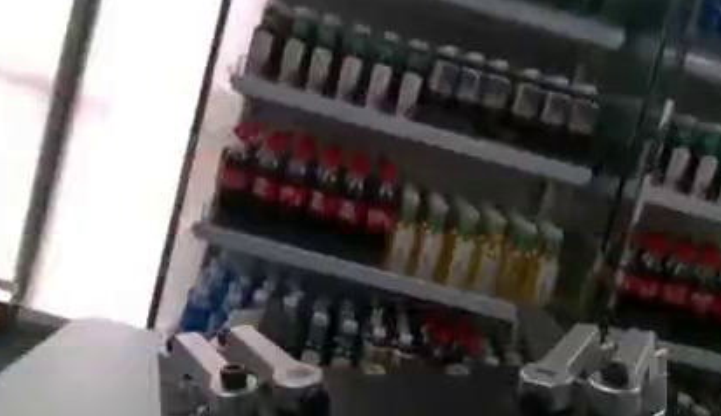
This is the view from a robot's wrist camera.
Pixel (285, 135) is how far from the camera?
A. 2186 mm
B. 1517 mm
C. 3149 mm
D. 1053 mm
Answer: B.
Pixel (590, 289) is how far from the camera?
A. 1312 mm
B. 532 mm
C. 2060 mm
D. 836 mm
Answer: A.
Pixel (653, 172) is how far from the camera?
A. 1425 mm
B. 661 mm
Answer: A.
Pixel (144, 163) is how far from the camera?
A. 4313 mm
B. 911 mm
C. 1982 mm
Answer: C.
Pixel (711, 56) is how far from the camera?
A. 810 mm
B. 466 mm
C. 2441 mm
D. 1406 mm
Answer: D.
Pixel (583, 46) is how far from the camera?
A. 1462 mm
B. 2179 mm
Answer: A.
